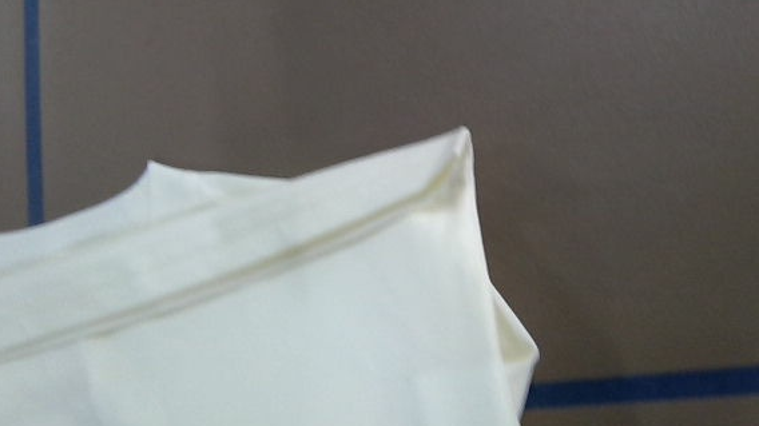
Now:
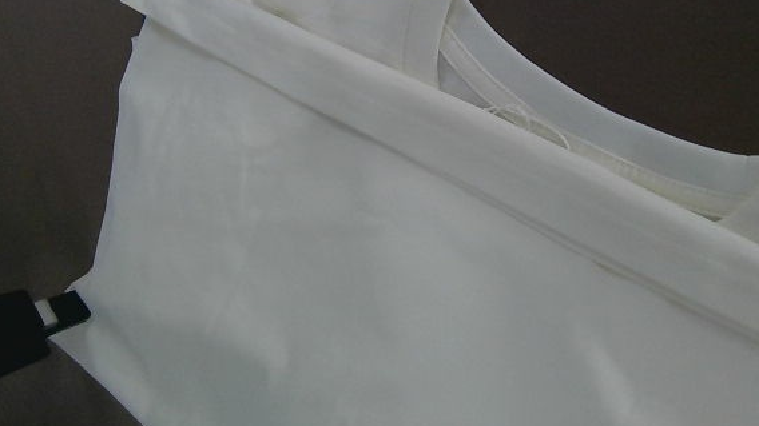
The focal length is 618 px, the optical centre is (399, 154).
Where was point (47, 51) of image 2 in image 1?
out of view
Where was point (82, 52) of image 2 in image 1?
out of view
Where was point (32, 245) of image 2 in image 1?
out of view
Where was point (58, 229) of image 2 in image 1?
out of view
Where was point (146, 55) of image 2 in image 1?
out of view
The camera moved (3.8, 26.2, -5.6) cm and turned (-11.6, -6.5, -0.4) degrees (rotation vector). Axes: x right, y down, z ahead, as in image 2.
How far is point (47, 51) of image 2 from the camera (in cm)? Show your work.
In image 1: out of view, so can't triangulate
Depth ≈ 42.5 cm
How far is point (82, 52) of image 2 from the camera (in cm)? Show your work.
In image 1: out of view, so can't triangulate
Depth ≈ 41.2 cm
